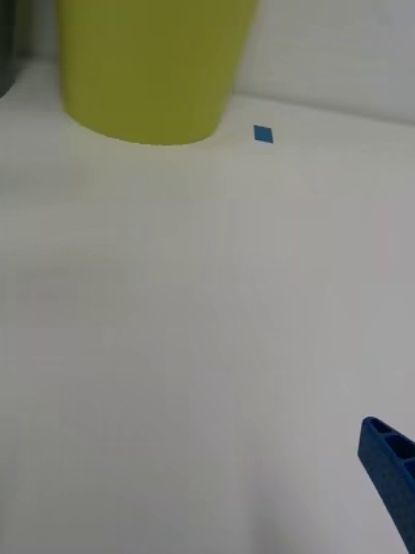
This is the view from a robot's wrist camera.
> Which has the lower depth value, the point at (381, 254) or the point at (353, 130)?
Should be the point at (381, 254).
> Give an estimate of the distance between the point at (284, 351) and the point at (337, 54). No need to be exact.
About 0.43 meters, straight-line.
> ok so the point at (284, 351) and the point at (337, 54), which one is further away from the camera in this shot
The point at (337, 54) is further.
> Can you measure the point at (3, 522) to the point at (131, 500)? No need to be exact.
Somewhere around 0.05 meters.
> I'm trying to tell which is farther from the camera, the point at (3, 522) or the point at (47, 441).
Probably the point at (47, 441).
